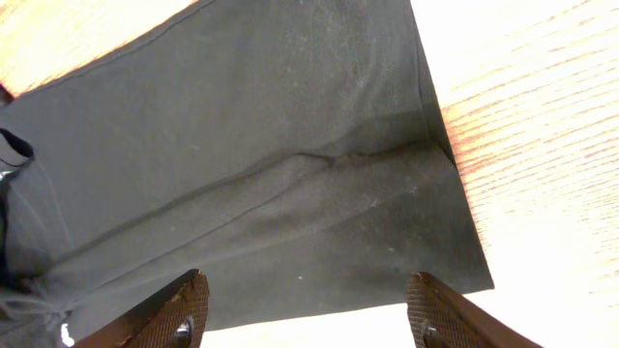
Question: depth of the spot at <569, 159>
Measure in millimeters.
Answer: 192 millimetres.

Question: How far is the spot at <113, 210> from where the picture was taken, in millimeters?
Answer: 313 millimetres.

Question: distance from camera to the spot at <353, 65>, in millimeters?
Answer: 212 millimetres.

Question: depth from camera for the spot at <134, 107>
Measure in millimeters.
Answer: 272 millimetres.

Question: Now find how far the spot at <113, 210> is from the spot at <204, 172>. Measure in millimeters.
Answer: 121 millimetres.

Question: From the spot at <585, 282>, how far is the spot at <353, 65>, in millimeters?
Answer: 213 millimetres.

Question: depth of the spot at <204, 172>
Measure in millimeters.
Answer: 270 millimetres.

